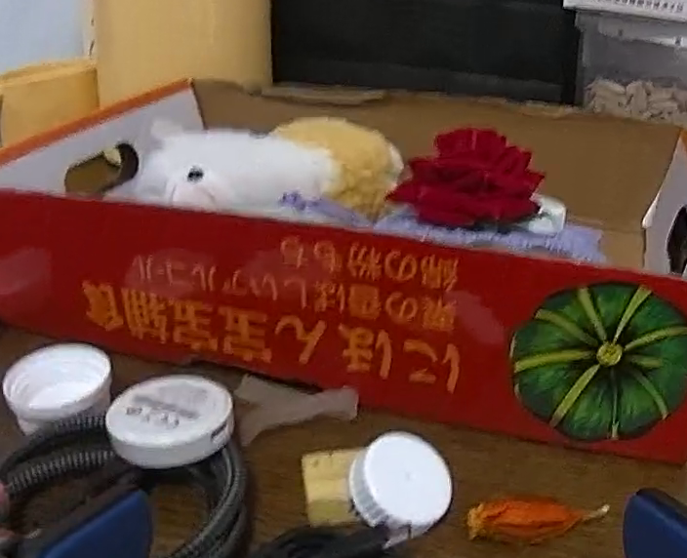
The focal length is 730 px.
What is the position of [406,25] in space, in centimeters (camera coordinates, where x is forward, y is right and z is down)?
(56.8, 4.9, -20.8)

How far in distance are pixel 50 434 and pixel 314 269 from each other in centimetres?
10.4

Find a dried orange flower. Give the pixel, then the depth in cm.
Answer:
(527,519), 19.2 cm

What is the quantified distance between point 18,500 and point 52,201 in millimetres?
117

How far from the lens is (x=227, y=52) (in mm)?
511

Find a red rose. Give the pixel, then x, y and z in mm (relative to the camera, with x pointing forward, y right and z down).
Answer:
(471, 177), at (277, 49, -40)

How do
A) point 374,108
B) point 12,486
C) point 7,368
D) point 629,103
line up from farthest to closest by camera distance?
point 629,103 → point 374,108 → point 7,368 → point 12,486

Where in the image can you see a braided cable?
[183,525]

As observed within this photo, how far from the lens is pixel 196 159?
0.302 meters

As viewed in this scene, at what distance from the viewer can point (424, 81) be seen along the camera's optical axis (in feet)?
1.895

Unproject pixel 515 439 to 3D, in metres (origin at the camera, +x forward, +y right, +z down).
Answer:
(0.240, 0.059, 0.055)

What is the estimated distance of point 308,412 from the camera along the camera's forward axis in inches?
9.74

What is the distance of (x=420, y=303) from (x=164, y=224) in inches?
3.72

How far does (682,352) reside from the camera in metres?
0.203

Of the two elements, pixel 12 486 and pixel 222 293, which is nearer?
pixel 12 486

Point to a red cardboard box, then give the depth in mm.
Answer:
(350, 328), 243 mm

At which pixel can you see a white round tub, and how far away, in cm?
[168,418], 21.5 cm

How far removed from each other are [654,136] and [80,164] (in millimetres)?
328

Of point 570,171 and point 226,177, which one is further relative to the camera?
point 570,171

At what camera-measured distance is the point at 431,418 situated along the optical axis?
0.814 feet

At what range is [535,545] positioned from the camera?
0.644ft

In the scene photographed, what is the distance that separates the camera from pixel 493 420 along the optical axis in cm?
23.9

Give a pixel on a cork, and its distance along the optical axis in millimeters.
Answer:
(327,490), 204 millimeters
